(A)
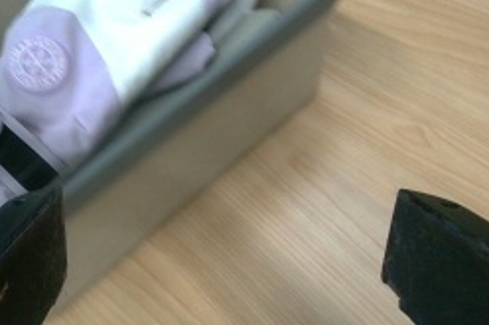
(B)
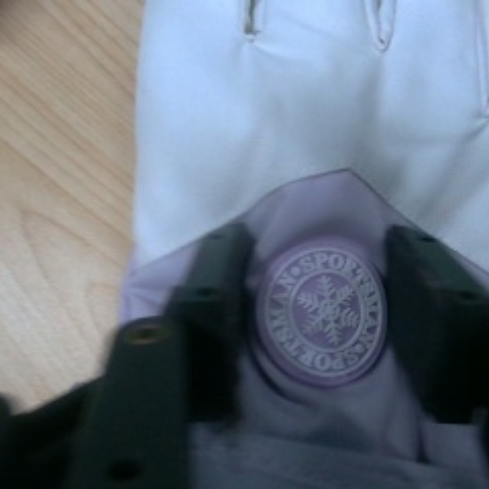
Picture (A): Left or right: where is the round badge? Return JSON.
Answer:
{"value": "left"}
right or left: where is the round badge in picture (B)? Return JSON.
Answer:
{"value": "right"}
